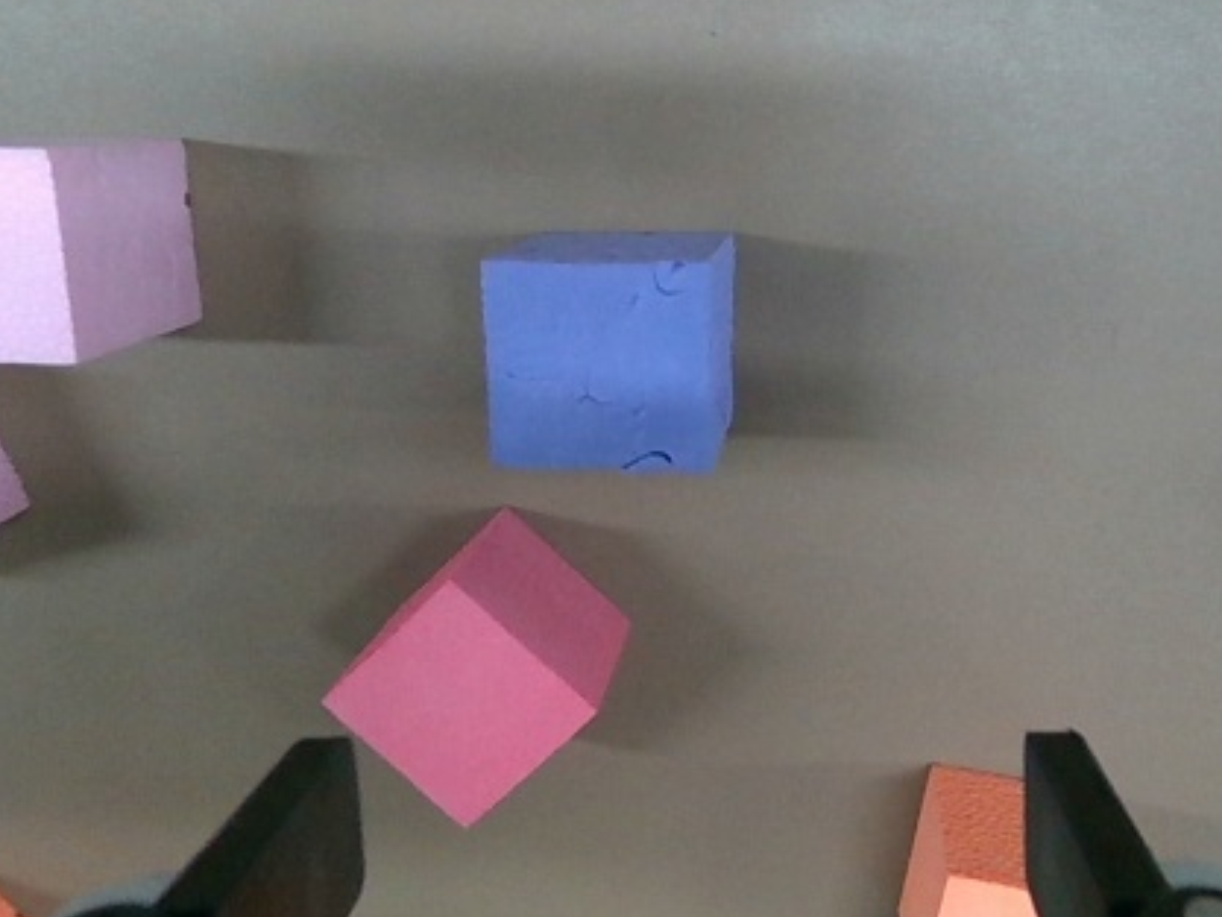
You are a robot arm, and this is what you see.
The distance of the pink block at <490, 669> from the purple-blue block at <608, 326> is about 0.109 meters.
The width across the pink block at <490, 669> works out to 0.080 meters.
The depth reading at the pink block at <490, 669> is 0.329 meters.
